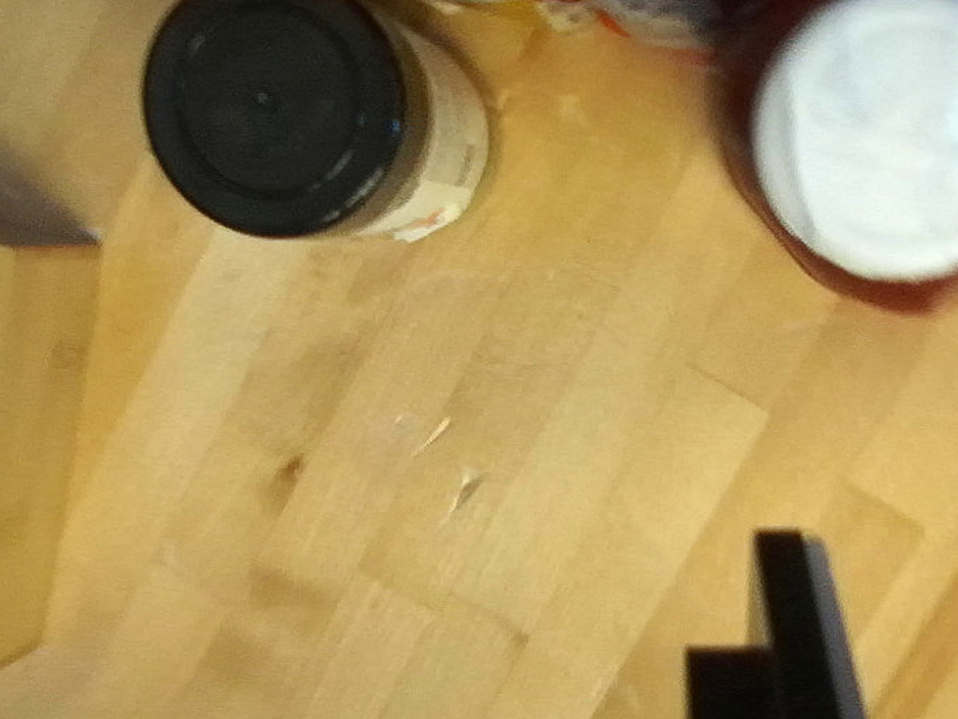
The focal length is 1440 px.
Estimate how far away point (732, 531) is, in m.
0.43
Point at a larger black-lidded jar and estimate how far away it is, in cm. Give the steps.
Position in the image: (319, 114)
Edge pixels: (243, 232), (377, 13)
Size in the image = √((377 − 243)² + (232 − 13)²) = 257 px
Physical size ≈ 5.2 cm
Depth = focal length × physical size ÷ size in the image = 1440 × 5.2 ÷ 257 = 29.1 cm
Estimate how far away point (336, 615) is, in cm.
43.9
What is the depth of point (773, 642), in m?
0.13
